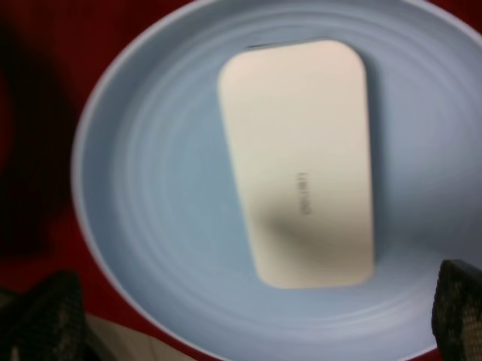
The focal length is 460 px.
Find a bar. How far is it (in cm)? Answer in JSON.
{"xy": [300, 162], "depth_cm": 20.7}
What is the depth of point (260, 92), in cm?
19.3
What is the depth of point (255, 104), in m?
0.20
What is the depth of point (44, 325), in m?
0.10
